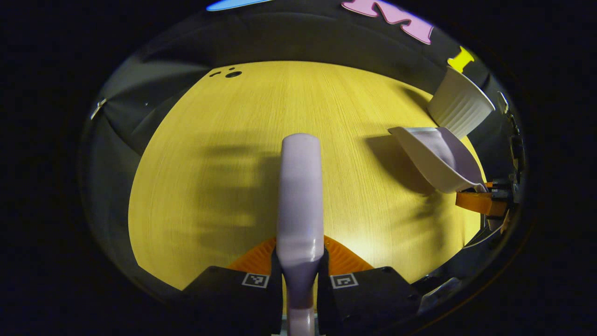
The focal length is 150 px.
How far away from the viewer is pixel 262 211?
161 mm

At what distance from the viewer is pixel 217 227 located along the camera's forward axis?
14.5 centimetres

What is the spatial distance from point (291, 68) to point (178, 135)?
35.0 cm

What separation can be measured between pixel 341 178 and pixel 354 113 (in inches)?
6.03

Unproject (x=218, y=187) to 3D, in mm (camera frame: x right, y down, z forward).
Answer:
(-101, 25, 168)

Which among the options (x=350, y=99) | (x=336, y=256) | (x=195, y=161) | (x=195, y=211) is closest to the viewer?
(x=336, y=256)

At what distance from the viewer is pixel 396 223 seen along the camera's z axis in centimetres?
16.0

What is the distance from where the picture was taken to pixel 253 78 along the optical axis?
0.954ft

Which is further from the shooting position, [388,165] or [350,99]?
[350,99]

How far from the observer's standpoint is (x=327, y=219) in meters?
0.16

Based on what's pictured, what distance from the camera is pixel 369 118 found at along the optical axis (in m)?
0.24

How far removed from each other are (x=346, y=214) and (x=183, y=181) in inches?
8.85

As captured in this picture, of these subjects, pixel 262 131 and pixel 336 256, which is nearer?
pixel 336 256

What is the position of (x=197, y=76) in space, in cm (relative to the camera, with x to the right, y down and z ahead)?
(-35.1, -37.0, 32.2)

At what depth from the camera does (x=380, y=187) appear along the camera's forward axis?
0.18 meters

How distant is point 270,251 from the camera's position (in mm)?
103

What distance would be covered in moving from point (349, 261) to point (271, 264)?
0.06 meters

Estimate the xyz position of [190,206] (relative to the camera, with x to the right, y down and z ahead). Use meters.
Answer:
(-0.139, 0.053, 0.152)

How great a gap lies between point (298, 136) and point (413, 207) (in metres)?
0.20

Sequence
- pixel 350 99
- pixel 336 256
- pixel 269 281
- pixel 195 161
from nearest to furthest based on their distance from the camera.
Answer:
pixel 269 281 < pixel 336 256 < pixel 195 161 < pixel 350 99

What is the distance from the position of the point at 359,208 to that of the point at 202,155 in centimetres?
23.3

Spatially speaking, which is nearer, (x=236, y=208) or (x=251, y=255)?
(x=251, y=255)

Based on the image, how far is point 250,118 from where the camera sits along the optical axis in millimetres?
223
